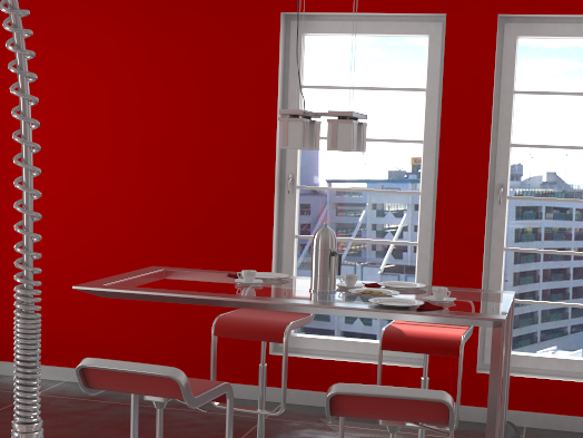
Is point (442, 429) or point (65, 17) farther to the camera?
point (65, 17)

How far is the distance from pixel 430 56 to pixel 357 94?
0.49m

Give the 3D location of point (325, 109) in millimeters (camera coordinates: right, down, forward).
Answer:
(212, -671, 6140)

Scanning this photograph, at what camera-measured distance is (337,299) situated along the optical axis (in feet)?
12.6

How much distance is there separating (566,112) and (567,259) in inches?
34.0

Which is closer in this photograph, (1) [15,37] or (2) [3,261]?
(1) [15,37]

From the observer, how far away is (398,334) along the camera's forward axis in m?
4.67

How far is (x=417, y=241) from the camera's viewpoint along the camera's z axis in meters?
6.02

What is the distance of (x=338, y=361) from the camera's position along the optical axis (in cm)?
607

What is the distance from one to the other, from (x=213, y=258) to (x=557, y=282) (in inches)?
84.0

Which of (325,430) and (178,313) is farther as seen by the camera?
(178,313)

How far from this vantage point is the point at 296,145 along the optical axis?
3930mm

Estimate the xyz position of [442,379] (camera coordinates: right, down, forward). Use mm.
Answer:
(914, 971, 5906)

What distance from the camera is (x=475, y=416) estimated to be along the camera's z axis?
5845mm

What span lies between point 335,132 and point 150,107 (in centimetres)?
267

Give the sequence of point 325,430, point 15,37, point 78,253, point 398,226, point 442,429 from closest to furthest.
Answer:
point 15,37, point 442,429, point 325,430, point 398,226, point 78,253

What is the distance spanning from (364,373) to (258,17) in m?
2.27

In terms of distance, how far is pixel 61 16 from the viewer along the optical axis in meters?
6.44

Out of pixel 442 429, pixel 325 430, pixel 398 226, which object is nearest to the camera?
pixel 442 429

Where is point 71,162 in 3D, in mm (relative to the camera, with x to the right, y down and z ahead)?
(-1418, -363, 6474)

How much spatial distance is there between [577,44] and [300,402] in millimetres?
2720

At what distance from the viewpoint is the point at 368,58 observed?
605 cm

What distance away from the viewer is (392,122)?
19.8 feet
